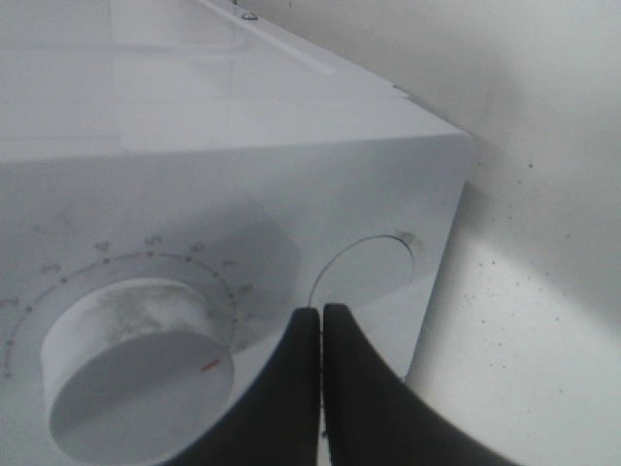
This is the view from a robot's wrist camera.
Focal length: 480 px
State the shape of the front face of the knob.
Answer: The front face of the knob is round.
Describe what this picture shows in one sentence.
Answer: A close-up view shows a pale box-shaped device with a round knob and a flat circular part on its front, with a dark gripper at the bottom of the view.
Pixel column 349, row 239 closer than 80 mm to the lens?
Answer: nope
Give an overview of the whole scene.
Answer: A pale, boxy device with a protruding knob sits on a plain light surface. Small markings curve around the knob, and a circle is set into the panel beside it. A dark, pointed gripper reaches in from the bottom edge.
Tell me the distance between the camera and pixel column 211, row 147. A rough figure will do.
Answer: About 98 mm from the camera.
I'd like to know which is nearer the camera: pixel column 136, row 281 or the round button at column 369, row 272.
Answer: Pixel column 136, row 281 is closer.
Estimate how far from the lens pixel column 518, row 425 is. A rough figure will do.
Answer: About 147 mm from the camera.
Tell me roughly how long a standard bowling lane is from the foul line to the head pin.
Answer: It is about 18.3 metres, or 60 feet, long.
